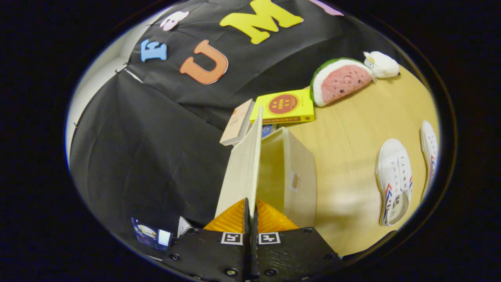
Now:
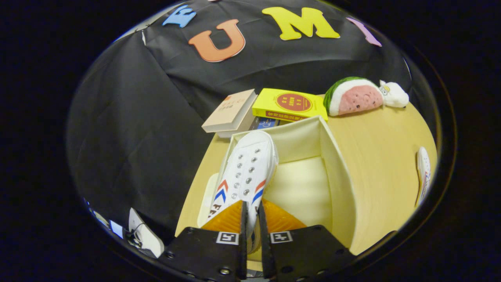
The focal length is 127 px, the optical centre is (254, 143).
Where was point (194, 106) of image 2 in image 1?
[213, 123]
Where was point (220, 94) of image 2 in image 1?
[230, 108]
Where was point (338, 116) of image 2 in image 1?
[327, 105]
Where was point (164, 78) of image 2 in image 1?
[179, 108]
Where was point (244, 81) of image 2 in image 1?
[244, 92]
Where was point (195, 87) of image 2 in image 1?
[207, 107]
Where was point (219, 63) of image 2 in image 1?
[216, 83]
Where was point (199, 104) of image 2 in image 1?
[217, 120]
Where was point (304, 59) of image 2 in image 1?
[284, 56]
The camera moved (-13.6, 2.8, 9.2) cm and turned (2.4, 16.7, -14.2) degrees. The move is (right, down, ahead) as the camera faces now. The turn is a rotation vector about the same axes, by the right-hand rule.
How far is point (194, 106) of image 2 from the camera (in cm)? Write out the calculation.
In image 1: (213, 123)
Lens distortion: too large to triangulate
Estimated depth ≈ 79.1 cm
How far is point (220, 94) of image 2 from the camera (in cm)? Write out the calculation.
In image 1: (230, 108)
Lens distortion: too large to triangulate
Estimated depth ≈ 72.8 cm
